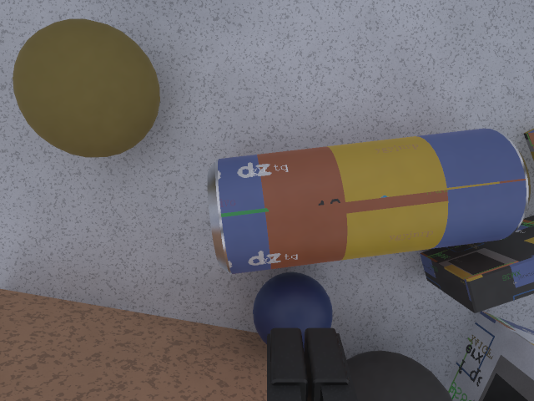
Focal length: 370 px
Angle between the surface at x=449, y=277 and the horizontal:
90 deg
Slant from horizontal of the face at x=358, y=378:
79 deg
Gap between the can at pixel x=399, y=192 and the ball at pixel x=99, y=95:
3.1 centimetres
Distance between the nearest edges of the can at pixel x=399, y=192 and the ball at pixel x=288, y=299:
0.8 centimetres
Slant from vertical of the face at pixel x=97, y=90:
67 deg
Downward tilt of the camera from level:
82 deg
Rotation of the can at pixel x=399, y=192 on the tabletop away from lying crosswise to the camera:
7 deg
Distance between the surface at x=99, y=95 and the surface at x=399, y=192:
12.1 centimetres
